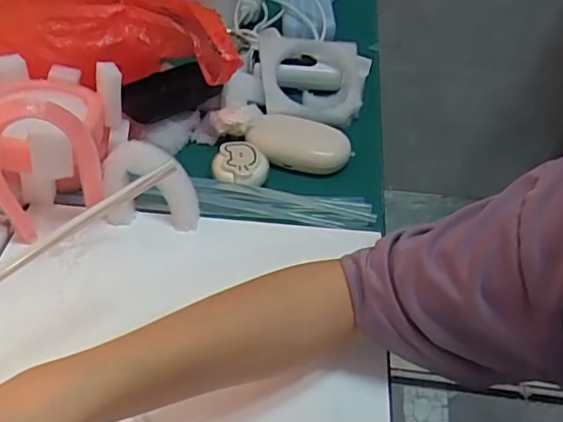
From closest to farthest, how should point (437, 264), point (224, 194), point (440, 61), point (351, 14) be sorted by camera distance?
point (437, 264) < point (224, 194) < point (351, 14) < point (440, 61)

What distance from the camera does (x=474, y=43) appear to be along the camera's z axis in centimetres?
143.7

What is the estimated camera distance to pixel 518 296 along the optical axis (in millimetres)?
288

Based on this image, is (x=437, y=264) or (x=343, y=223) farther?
(x=343, y=223)

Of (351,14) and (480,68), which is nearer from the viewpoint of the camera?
(351,14)

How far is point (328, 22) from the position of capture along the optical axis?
687 millimetres

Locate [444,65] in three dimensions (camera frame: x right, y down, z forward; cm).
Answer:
(41.3, -36.9, 145.6)

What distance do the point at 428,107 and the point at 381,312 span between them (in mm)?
1270

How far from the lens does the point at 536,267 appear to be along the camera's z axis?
11.04 inches

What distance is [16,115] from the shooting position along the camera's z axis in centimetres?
36.8

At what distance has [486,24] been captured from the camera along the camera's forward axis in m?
1.406

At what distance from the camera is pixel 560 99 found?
138.3 centimetres

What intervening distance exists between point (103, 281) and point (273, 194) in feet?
0.519

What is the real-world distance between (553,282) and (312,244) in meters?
0.221

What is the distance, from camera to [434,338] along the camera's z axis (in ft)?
1.086

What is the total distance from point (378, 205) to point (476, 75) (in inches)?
44.72

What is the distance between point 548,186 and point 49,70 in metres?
0.431

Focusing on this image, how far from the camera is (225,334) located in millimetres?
289

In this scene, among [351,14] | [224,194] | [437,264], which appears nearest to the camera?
[437,264]

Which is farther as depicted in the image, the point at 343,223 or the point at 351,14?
the point at 351,14

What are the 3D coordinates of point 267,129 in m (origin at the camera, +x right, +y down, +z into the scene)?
(-0.013, -0.077, 0.540)

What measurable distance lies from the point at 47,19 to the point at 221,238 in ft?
0.818

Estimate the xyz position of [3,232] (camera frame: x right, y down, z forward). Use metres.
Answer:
(-0.219, 0.017, 0.445)
